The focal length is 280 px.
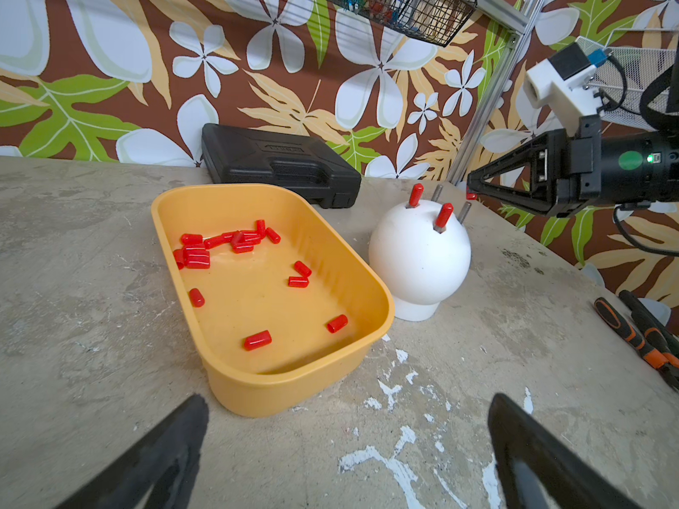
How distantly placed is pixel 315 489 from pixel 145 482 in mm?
159

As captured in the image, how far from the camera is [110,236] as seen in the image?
1.063 feet

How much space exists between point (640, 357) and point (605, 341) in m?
0.049

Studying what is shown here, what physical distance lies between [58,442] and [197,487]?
88 mm

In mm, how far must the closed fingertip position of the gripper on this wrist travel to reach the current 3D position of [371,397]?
174

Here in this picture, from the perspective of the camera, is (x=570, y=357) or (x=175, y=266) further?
(x=570, y=357)

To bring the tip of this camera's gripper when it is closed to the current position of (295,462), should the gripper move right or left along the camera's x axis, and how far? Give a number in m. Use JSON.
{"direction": "left", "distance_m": 0.035}

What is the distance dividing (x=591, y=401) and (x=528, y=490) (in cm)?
34.2

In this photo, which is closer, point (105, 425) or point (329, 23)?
point (105, 425)

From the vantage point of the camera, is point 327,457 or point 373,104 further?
point 373,104

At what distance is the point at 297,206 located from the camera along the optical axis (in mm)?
366

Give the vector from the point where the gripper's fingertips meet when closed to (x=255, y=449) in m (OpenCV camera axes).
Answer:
(-0.062, 0.078, 0.107)

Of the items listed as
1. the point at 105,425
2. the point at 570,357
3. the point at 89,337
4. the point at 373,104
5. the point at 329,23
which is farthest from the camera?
the point at 373,104

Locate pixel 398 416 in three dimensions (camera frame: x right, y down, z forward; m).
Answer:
(0.052, 0.131, 0.246)

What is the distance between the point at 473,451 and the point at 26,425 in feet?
1.032

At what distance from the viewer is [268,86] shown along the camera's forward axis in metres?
0.521

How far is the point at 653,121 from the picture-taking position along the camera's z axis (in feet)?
0.756

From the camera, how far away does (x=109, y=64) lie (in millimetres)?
413

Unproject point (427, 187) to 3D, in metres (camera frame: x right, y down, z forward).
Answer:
(0.235, -0.169, 0.750)

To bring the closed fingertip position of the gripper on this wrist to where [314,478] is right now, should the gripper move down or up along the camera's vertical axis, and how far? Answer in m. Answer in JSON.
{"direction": "down", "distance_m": 0.094}

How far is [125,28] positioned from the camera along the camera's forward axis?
0.400m

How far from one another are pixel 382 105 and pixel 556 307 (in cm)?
51.8

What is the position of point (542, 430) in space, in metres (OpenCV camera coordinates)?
(0.054, 0.044, 0.074)

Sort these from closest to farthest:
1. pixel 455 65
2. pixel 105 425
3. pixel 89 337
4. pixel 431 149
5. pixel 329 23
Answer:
pixel 105 425, pixel 89 337, pixel 329 23, pixel 455 65, pixel 431 149

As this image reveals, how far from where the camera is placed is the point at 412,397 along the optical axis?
263 millimetres

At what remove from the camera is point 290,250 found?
0.377 m

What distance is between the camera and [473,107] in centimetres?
79.1
